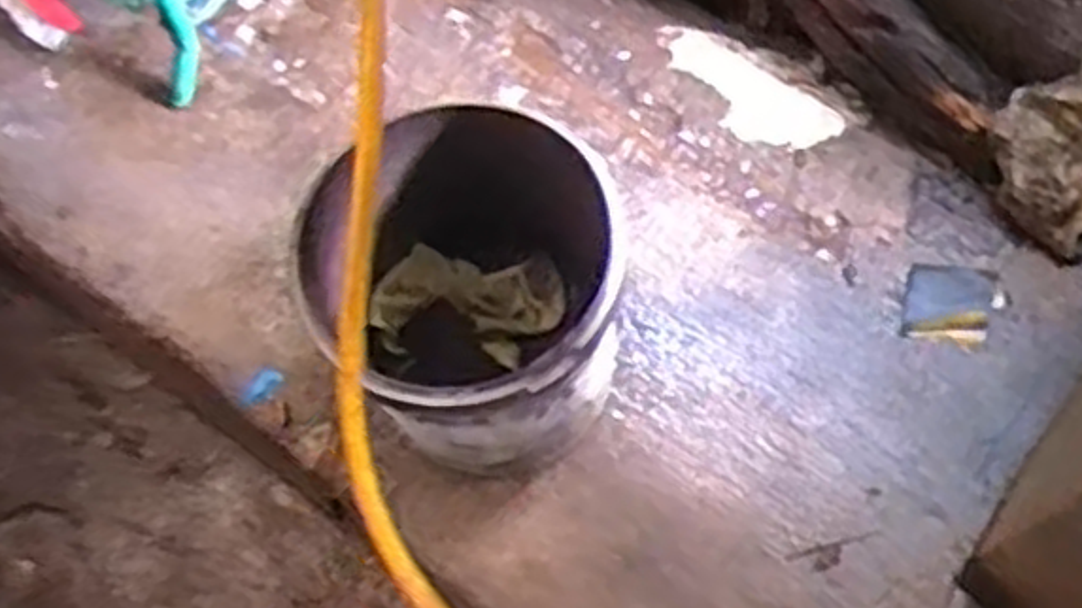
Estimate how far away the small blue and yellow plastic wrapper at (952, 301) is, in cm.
106.4
